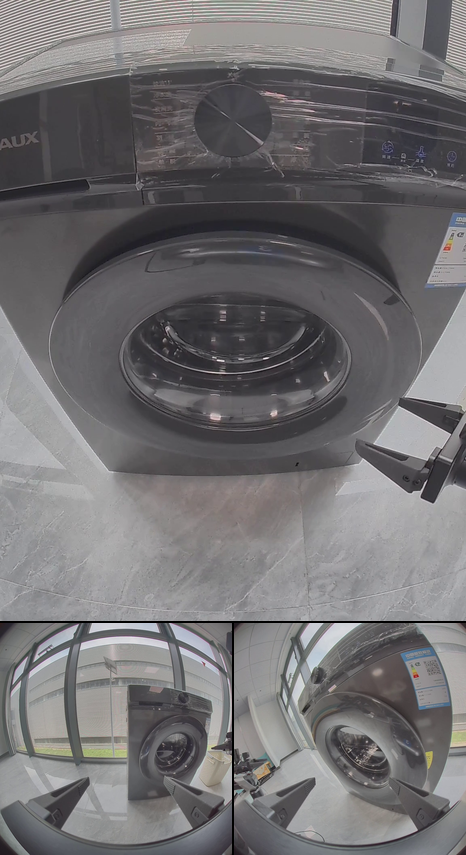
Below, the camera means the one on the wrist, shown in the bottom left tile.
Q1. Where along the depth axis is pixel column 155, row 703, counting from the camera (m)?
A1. 0.319 m

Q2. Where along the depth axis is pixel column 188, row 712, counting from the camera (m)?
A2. 0.306 m

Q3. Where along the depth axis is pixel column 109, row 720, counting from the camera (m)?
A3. 1.036 m

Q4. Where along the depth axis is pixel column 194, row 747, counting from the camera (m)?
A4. 0.372 m

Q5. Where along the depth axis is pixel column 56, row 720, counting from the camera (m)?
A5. 1.112 m

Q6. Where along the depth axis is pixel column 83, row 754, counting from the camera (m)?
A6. 1.237 m

